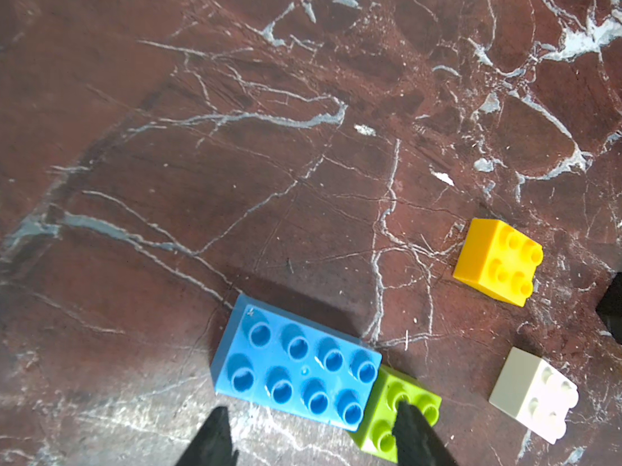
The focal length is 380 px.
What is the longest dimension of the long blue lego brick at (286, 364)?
6.6 cm.

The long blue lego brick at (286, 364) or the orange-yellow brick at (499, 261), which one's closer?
The long blue lego brick.

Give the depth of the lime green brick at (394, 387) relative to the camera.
16.3 cm.

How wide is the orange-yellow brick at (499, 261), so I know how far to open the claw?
3.6 cm.

